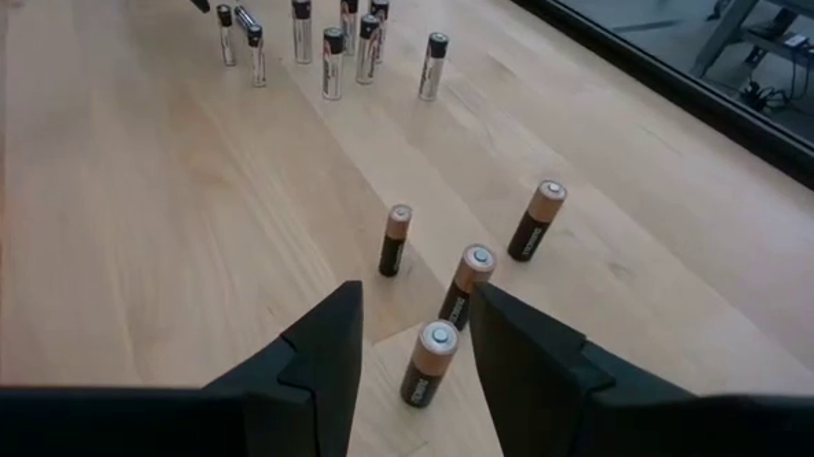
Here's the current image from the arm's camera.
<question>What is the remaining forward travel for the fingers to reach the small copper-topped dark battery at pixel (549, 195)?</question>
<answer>3.9 in</answer>
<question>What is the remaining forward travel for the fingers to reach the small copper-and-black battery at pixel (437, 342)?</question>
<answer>1.1 in</answer>
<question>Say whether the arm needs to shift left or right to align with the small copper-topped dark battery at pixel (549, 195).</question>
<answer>right</answer>
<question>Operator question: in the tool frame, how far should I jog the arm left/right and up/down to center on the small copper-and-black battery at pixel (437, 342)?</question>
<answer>right by 0.3 in, down by 1.3 in</answer>
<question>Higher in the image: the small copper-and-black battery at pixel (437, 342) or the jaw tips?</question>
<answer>the jaw tips</answer>
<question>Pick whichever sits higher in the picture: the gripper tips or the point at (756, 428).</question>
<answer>the gripper tips</answer>
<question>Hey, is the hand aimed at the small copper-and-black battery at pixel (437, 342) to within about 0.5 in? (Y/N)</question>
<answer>N</answer>
